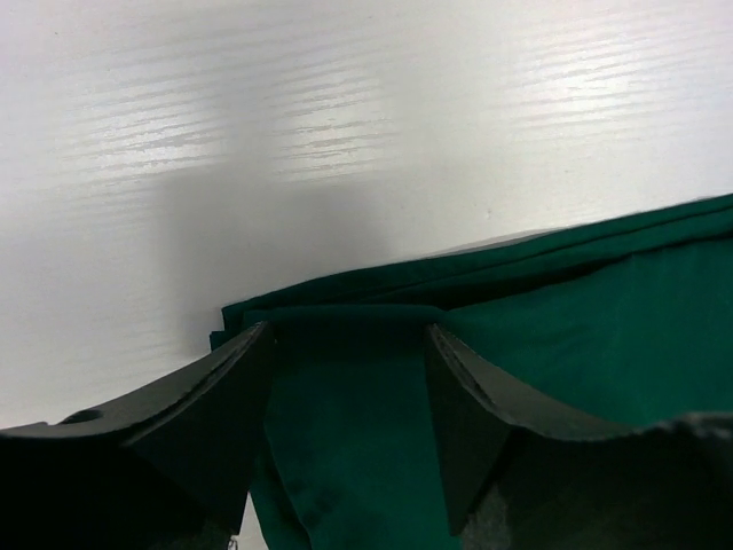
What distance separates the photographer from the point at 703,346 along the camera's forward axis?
0.19 m

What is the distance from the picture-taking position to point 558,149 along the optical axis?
16.7 cm

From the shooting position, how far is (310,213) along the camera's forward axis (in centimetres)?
15.4

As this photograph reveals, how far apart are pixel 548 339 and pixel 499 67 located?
0.10 metres

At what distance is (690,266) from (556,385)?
0.250 feet

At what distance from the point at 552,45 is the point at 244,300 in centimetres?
13.9

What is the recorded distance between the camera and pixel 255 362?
0.417ft

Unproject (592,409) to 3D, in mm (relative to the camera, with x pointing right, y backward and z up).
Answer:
(95, -186, -54)

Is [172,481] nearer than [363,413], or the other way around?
[172,481]

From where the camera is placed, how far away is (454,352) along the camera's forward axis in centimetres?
11.2

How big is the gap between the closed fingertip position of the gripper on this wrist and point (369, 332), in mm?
11

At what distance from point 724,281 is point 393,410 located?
0.15 meters

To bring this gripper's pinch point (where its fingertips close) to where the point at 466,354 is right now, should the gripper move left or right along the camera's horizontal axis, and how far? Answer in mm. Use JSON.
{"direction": "right", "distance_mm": 30}

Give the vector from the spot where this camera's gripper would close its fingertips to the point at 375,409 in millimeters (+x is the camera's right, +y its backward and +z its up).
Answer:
(9, -22, -32)

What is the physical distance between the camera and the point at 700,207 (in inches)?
7.26

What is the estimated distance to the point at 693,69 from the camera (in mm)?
169

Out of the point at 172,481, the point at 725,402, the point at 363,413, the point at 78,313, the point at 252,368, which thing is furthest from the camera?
the point at 725,402

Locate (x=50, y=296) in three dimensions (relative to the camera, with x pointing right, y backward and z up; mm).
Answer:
(-100, -142, -5)

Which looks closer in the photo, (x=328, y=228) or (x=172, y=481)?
(x=172, y=481)

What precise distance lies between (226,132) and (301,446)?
11.5 cm

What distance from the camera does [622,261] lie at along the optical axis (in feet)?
0.59

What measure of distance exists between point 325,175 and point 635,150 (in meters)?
0.12

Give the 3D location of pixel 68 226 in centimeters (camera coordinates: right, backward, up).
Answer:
(-9.1, -13.7, 1.7)

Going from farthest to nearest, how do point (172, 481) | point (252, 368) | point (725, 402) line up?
point (725, 402), point (252, 368), point (172, 481)

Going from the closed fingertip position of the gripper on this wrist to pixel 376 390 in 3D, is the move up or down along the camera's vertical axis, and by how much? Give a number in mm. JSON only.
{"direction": "down", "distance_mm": 24}

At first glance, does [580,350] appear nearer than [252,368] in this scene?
No

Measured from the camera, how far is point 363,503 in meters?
0.18
